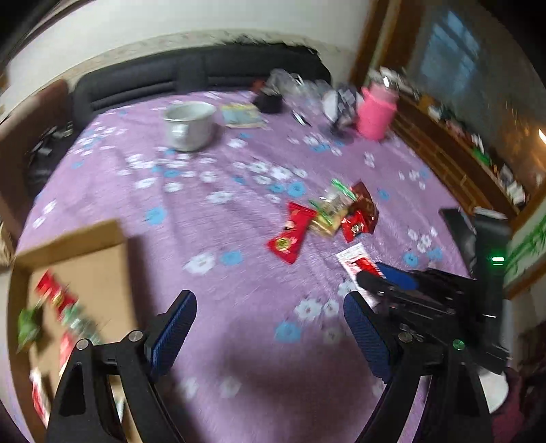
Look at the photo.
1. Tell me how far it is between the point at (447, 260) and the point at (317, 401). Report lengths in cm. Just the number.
29.9
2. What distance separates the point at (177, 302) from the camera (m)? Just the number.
0.096
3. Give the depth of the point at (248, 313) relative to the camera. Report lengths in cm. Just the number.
18.2
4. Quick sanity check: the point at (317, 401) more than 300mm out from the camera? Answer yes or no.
no
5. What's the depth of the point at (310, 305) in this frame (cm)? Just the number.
19.4
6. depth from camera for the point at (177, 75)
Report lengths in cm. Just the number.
90.6
